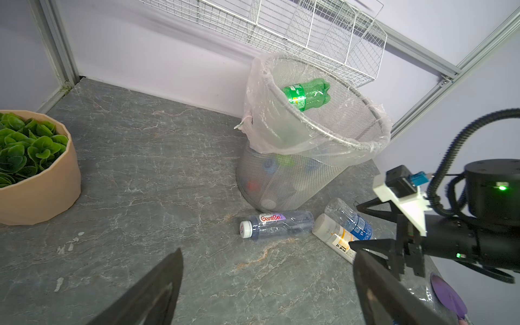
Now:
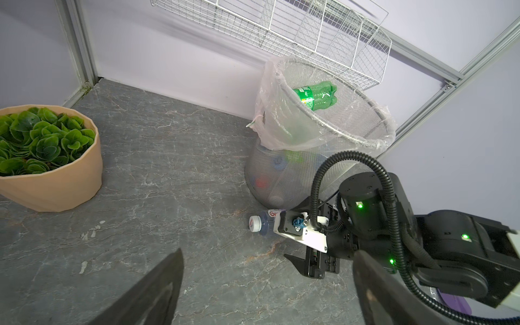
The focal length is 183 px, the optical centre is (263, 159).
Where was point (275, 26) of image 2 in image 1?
[265, 20]
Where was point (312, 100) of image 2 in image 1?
[304, 98]
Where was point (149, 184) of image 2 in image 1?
[133, 190]
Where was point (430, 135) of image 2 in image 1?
[426, 131]
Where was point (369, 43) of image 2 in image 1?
[363, 37]
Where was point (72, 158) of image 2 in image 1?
[42, 168]
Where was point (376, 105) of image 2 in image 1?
[371, 103]
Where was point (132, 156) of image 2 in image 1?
[115, 160]
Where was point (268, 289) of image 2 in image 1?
[260, 298]
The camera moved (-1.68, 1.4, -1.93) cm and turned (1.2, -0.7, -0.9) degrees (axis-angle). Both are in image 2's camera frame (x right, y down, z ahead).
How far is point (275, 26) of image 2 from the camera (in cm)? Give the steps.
In image 1: (265, 20)
Lens distortion: small, but non-square pixels can throw off triangulation
Depth by eye ≈ 51.8 cm
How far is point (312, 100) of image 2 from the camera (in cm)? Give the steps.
In image 1: (304, 98)
Lens distortion: small
Without the rotation = (304, 98) rotated by (-1.2, 0.7, 0.9) degrees = (307, 103)
Shift in x = 307 − 312 = -5 px, too small to triangulate
Depth by eye ≈ 43.6 cm
